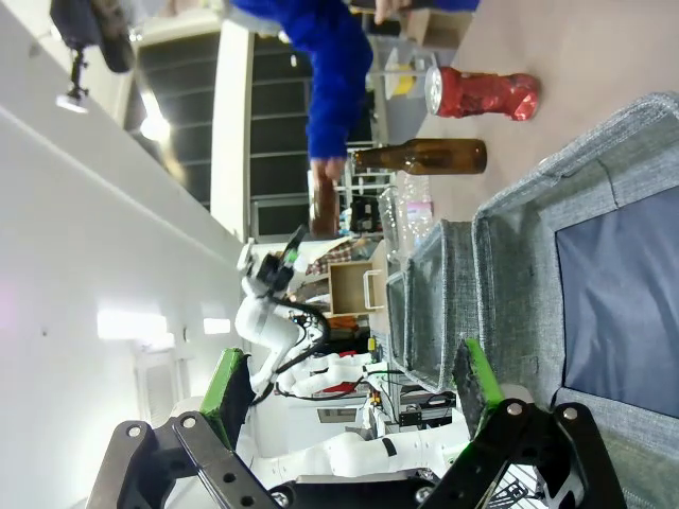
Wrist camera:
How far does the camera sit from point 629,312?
24.6 cm
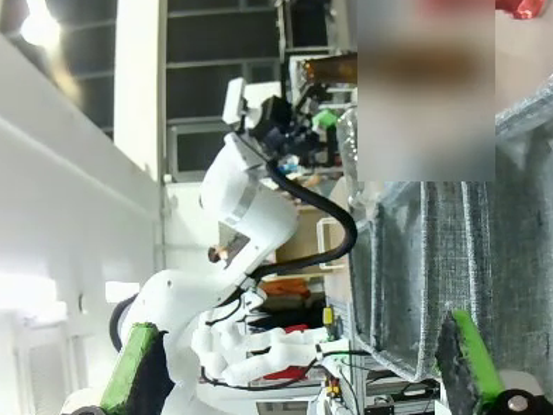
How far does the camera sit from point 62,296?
333.9 cm
